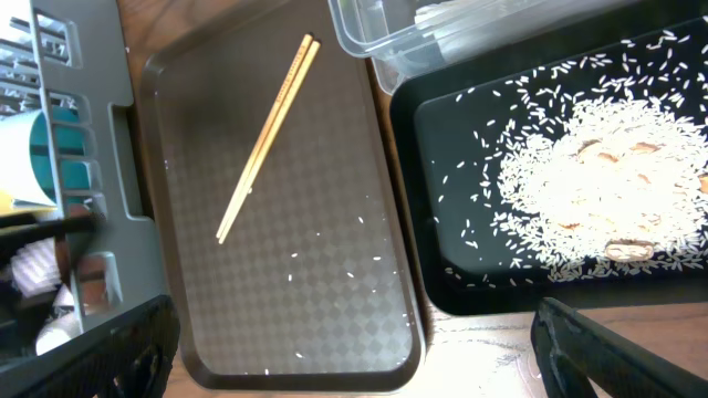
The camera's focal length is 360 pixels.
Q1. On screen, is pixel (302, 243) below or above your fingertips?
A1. Above

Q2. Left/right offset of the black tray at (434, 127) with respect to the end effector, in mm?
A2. 71 mm to the right

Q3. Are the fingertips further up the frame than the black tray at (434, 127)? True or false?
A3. False

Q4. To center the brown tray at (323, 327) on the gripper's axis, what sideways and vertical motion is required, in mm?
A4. 28 mm to the left / 196 mm down

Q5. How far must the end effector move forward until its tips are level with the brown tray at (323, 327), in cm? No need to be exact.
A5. 20 cm

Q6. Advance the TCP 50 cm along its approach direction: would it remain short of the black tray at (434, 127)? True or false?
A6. False

